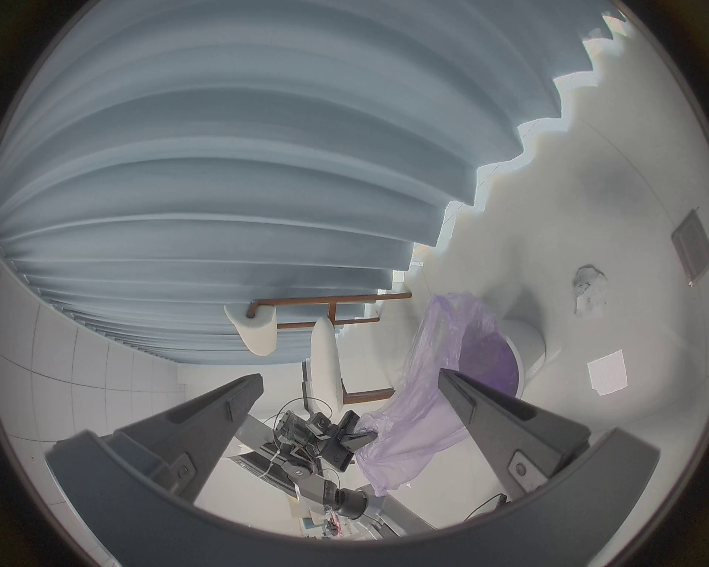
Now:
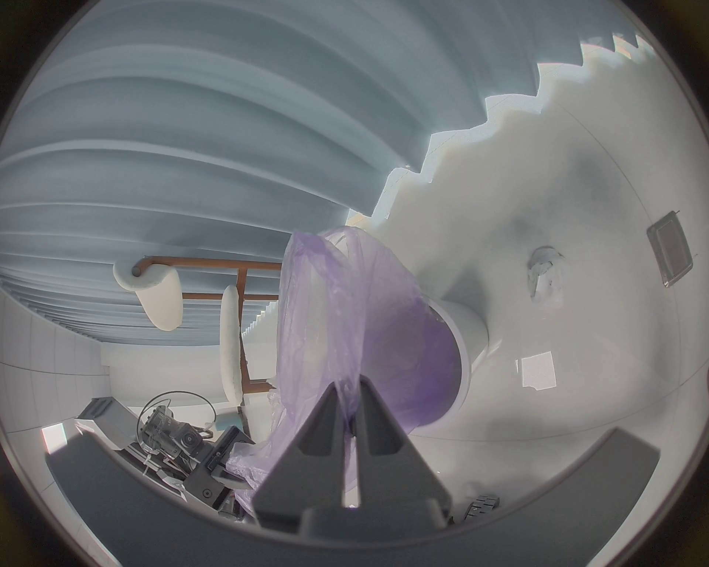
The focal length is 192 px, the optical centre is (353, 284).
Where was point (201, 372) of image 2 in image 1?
[275, 389]
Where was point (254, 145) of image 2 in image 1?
[337, 209]
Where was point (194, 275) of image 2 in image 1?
[283, 308]
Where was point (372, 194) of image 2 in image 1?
[434, 228]
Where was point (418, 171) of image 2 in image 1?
[471, 203]
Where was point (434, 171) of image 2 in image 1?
[485, 200]
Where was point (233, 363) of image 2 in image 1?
[336, 380]
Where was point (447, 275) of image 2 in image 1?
[508, 295]
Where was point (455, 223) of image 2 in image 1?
[510, 248]
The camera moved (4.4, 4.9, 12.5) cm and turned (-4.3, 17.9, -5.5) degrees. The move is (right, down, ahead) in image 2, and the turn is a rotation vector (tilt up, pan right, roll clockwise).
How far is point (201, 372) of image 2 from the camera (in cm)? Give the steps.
Match in image 1: (275, 389)
Lens distortion: too large to triangulate
Depth by eye ≈ 254.2 cm
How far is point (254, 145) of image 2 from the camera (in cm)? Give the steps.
Match in image 1: (337, 209)
Lens distortion: too large to triangulate
Depth by eye ≈ 33.6 cm
